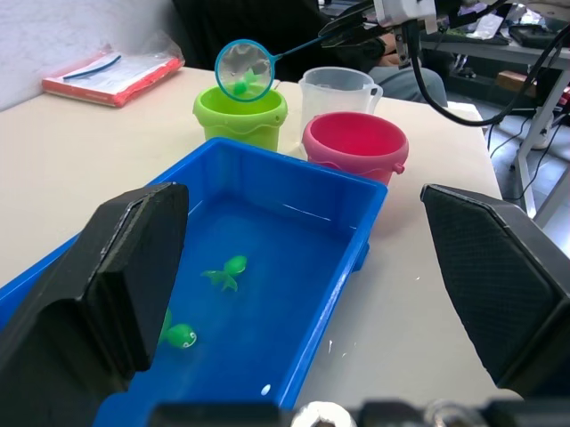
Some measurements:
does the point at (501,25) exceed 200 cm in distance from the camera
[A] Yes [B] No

[B] No

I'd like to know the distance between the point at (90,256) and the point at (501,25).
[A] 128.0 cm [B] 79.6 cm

[A] 128.0 cm

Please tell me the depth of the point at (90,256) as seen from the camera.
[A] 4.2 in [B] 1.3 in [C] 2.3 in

[C] 2.3 in

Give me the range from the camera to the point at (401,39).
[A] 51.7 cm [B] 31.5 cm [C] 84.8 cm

[B] 31.5 cm

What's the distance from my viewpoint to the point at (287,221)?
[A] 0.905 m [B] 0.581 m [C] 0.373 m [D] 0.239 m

[C] 0.373 m

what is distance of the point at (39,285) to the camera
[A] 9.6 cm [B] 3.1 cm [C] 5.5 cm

[C] 5.5 cm

